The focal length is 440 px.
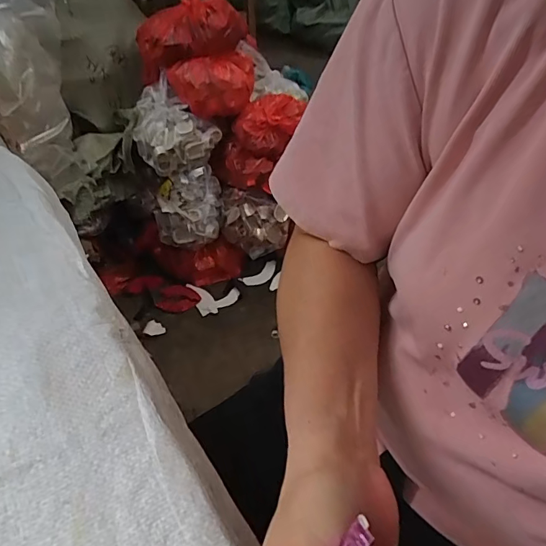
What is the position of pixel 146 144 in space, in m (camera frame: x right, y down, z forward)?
(-0.330, -0.333, 1.146)

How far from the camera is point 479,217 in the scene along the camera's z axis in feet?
0.693

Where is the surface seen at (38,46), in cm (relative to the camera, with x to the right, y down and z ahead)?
(-51.7, -49.8, 97.3)

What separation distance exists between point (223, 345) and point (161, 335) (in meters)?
0.162

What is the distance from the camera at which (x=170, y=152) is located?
43.73 inches

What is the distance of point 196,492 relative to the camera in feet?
0.857

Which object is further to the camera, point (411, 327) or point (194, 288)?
point (194, 288)

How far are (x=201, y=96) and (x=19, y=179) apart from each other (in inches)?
29.94

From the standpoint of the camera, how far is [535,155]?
191 millimetres

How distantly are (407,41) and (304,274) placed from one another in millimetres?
150

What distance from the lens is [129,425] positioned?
28.5 centimetres

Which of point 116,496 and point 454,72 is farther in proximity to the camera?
point 116,496

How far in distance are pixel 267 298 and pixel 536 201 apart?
108.3 centimetres

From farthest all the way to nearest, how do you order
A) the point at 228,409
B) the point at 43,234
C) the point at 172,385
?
the point at 172,385, the point at 228,409, the point at 43,234

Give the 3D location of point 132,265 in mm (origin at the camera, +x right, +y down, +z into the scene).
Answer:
(-394, -22, 1238)

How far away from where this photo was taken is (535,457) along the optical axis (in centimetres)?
22.6

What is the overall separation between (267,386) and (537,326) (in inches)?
13.45

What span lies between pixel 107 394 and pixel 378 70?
0.859ft

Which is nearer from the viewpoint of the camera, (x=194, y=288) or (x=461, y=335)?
(x=461, y=335)

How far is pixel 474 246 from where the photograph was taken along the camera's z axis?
215 mm

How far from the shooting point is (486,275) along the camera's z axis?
0.705ft

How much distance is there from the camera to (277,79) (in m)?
1.302

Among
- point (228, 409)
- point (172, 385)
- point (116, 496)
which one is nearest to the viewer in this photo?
point (116, 496)
